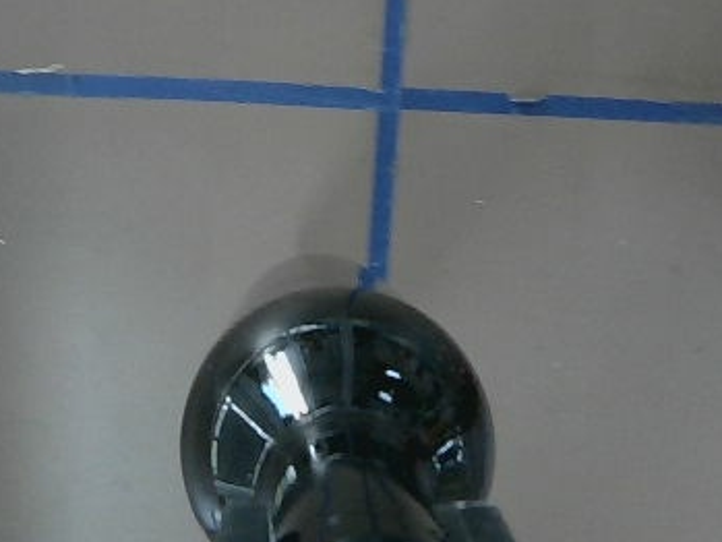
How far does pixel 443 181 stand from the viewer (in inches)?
17.10

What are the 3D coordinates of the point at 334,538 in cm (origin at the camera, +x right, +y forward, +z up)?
(-0.4, 14.1, -3.9)

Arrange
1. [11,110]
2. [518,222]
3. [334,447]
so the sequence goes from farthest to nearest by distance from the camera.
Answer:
[518,222] → [11,110] → [334,447]

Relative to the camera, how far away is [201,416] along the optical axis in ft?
0.731

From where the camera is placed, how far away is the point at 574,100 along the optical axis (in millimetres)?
437

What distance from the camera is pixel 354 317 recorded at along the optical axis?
0.743 feet

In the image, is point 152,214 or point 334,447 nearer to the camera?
point 334,447

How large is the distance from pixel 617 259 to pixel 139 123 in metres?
0.226

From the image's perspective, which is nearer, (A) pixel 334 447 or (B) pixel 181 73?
(A) pixel 334 447

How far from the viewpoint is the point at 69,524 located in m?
0.434

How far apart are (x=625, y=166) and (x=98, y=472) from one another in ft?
0.909

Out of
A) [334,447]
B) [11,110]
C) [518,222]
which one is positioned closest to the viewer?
[334,447]

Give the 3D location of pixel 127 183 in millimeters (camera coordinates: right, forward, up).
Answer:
(-104, 419, 39)

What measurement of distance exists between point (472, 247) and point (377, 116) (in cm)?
7.3

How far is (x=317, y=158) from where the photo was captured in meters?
0.427

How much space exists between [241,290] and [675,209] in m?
0.202

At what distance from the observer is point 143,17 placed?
411 mm

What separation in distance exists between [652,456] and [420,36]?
222mm

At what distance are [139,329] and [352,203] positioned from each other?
112mm

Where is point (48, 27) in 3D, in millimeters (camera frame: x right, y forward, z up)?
(-137, 407, 107)

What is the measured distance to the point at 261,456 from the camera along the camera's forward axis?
0.210 meters

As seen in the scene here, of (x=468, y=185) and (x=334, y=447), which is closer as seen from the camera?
(x=334, y=447)

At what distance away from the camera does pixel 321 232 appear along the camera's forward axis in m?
0.431
